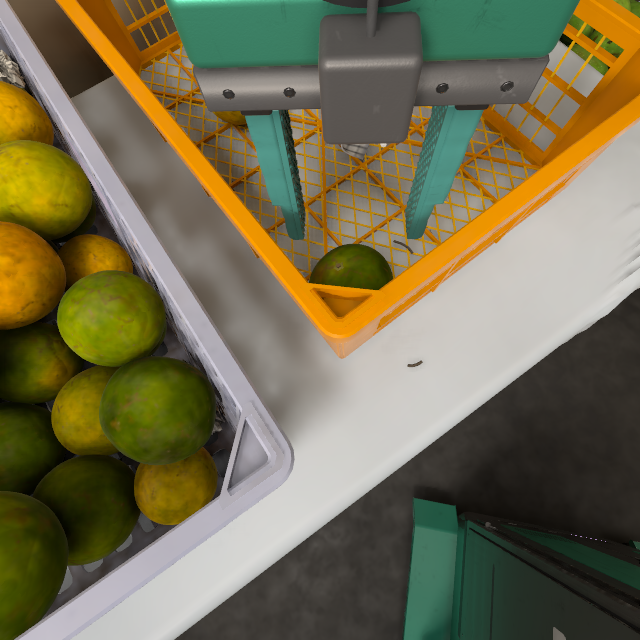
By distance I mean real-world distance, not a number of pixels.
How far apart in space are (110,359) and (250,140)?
0.885 feet

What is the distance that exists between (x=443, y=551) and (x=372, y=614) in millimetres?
256

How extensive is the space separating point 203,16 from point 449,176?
14.3cm

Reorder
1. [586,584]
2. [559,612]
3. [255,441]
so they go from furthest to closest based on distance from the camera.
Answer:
[559,612] > [586,584] > [255,441]

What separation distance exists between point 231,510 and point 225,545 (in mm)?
163

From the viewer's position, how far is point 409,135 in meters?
0.388

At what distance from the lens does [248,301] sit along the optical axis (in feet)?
1.151

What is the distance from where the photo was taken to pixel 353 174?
0.381m

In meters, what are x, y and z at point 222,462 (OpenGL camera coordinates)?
(-0.076, -0.111, -0.312)

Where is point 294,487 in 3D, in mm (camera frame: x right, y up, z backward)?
(-19, -127, -304)

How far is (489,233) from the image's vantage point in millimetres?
227

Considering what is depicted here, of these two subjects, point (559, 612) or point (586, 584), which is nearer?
point (586, 584)

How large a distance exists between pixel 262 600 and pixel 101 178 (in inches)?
39.74

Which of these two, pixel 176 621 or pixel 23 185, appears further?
pixel 176 621

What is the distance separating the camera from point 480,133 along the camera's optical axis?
1.278 ft

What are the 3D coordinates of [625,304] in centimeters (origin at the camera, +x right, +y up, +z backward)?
(82.4, 4.2, -108.3)

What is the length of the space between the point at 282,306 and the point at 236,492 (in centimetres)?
20.1

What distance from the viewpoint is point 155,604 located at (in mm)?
286

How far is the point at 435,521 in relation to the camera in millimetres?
835

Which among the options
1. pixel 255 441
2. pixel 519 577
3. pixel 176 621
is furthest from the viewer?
pixel 519 577

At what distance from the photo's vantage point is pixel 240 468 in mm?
173

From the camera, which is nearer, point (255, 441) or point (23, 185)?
point (255, 441)

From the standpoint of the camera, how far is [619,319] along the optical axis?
42.21 inches
